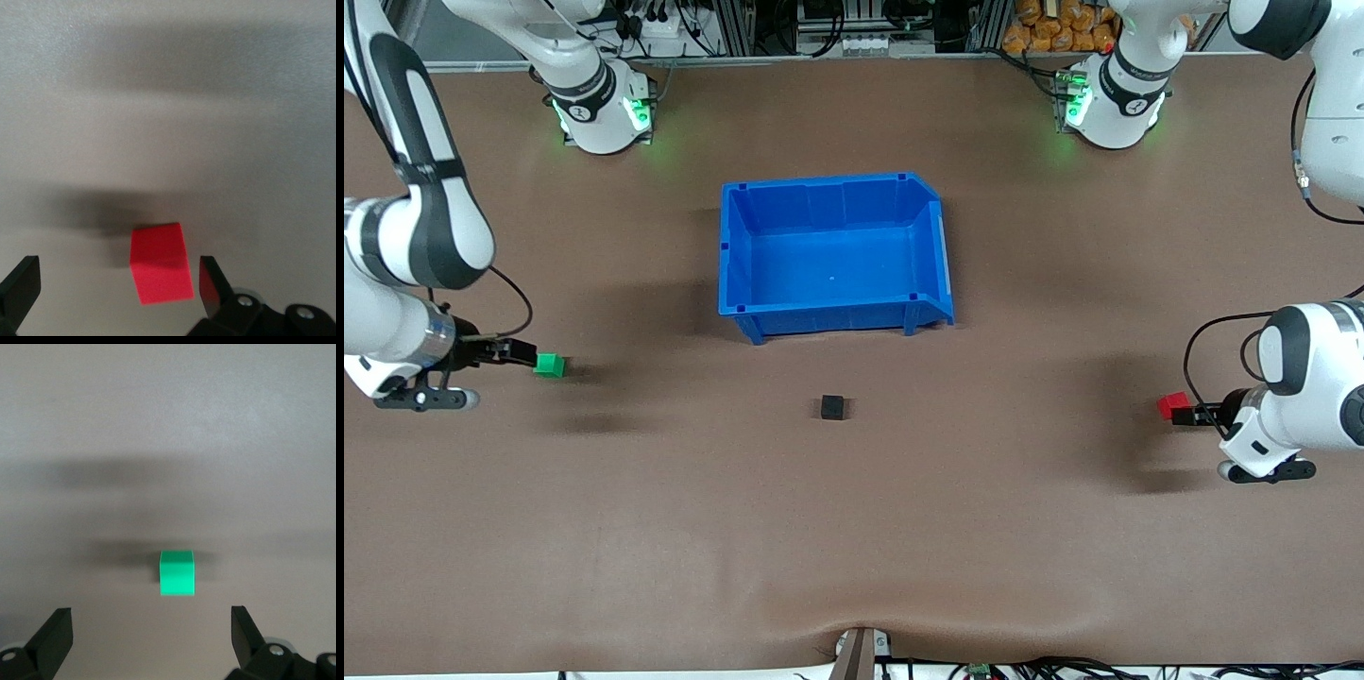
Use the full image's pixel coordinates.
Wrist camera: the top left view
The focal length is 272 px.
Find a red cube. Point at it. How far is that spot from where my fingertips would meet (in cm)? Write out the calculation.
Where the fingertips would meet: at (120, 273), depth ~ 16.4 cm
Red cube: at (161, 263), depth ~ 15.7 cm
Forward = object depth - fingertip depth = 15.7 - 16.4 = -0.7 cm
Right of the fingertips ~ 2.5 cm
Down from the fingertips ~ -0.9 cm
Total distance = sqrt(forward**2 + right**2 + down**2) = sqrt((-0.7)**2 + 2.5**2 + (-0.9)**2) = 2.7 cm
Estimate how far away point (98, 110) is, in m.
0.16
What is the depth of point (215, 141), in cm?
16.5
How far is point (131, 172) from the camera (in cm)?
17.5
